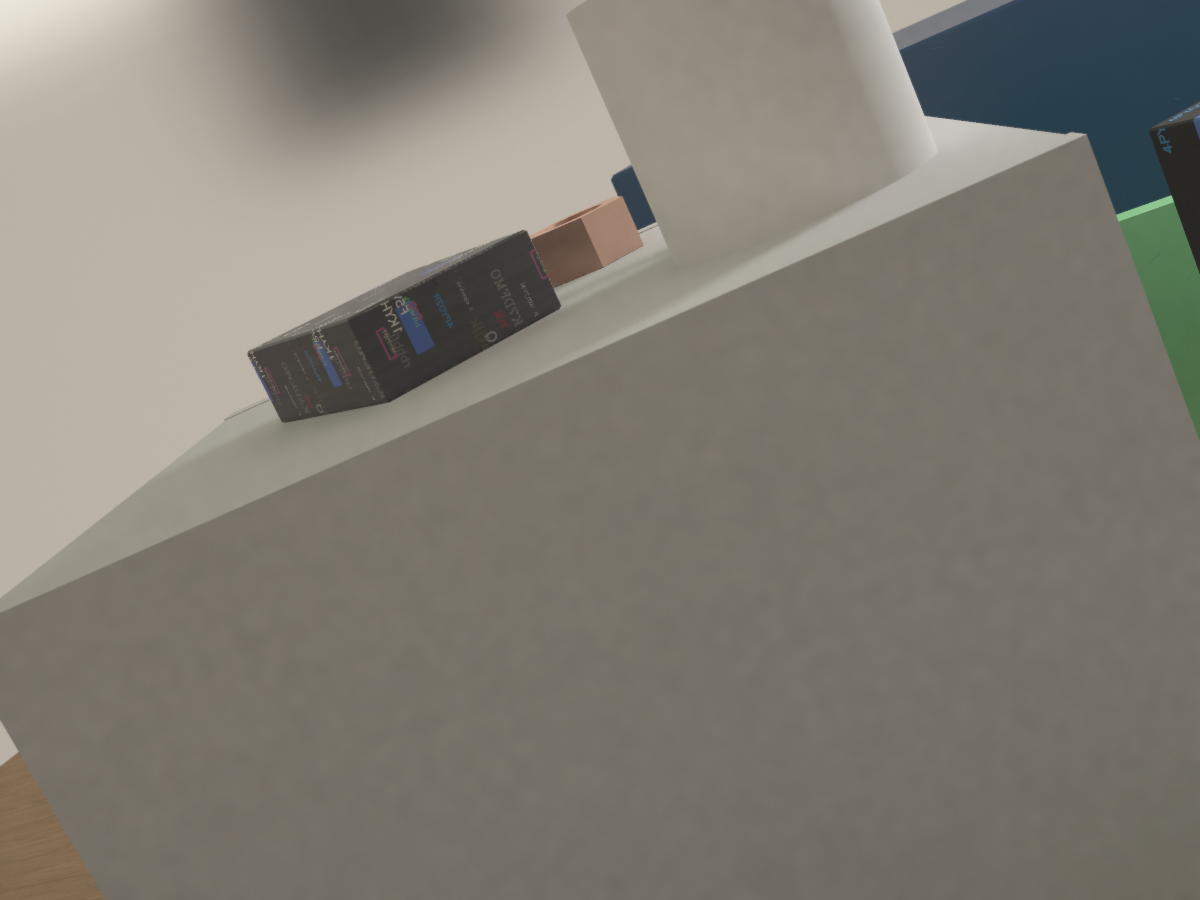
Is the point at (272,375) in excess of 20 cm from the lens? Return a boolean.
True

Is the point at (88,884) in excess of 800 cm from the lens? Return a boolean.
False

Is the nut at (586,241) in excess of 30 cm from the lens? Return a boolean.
True

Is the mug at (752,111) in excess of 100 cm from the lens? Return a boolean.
False

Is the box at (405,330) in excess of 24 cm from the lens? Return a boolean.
True

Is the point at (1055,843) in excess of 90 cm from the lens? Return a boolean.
False

